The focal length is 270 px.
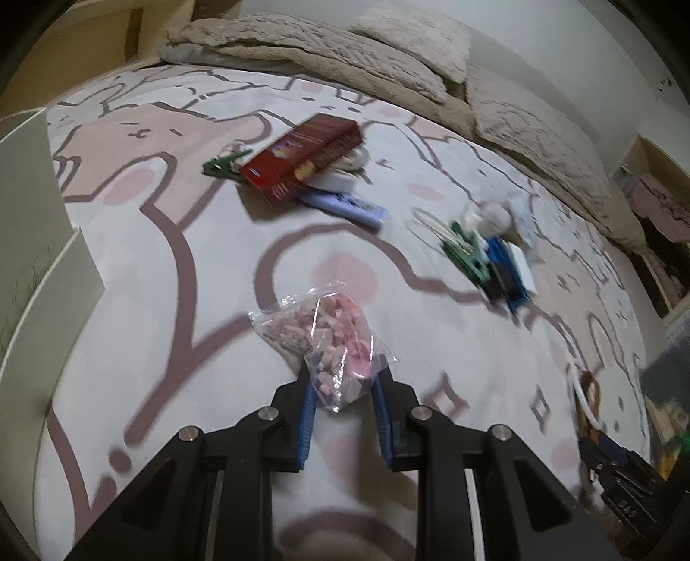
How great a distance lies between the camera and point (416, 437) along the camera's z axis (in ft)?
0.232

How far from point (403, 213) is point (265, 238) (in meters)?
0.122

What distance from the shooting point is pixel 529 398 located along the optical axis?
146 mm

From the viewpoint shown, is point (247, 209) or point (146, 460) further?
point (247, 209)

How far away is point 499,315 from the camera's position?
0.187m

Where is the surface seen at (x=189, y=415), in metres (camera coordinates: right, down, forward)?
(-0.067, 0.052, 0.094)

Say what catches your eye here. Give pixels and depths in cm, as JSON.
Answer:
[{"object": "green clip", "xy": [224, 164], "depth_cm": 19.4}, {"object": "bed sheet", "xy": [173, 345], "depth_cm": 11.0}]

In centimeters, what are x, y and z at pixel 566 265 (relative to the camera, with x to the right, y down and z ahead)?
(36.3, -5.1, 31.3)

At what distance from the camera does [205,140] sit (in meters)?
0.230

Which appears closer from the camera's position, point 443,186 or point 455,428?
point 455,428

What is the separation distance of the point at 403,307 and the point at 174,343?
0.429 ft

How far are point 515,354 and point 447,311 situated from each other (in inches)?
2.72

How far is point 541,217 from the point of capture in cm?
38.0

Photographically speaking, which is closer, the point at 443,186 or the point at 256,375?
the point at 256,375

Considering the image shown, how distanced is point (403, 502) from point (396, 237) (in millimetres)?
176

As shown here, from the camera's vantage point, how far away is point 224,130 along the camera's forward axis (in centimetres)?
25.1

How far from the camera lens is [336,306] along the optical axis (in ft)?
0.464

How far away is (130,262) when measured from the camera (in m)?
0.127
